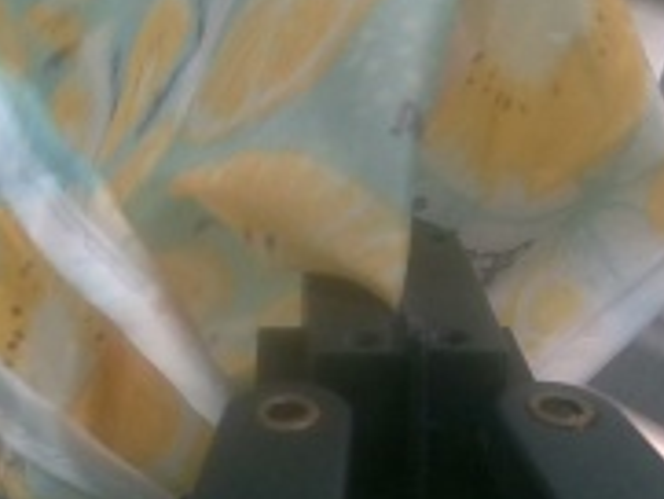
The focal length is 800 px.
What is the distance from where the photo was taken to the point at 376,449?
0.277 feet

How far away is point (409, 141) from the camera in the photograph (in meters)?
0.096

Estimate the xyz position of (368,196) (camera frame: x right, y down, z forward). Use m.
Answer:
(0.004, -0.006, 0.095)

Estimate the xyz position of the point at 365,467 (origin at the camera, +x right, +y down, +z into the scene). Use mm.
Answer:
(3, 23, 84)

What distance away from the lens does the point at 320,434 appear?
0.233 ft

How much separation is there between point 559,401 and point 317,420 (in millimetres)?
22

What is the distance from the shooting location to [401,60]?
0.096 meters

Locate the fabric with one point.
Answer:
[133,166]

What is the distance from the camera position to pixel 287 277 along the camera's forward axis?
103mm

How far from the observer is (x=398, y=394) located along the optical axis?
8.4cm

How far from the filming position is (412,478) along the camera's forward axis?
0.271 ft

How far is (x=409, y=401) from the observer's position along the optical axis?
0.084m
